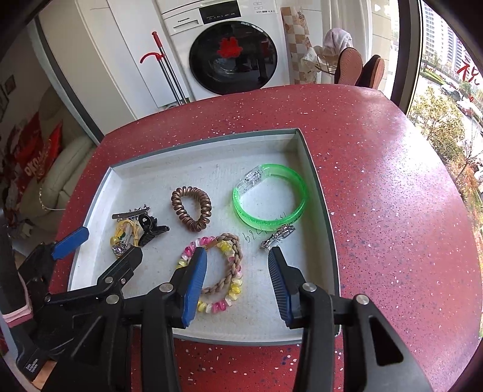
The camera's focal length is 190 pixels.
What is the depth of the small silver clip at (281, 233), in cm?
16.4
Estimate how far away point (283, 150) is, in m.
0.22
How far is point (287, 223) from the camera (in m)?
0.16
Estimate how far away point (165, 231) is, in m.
0.19
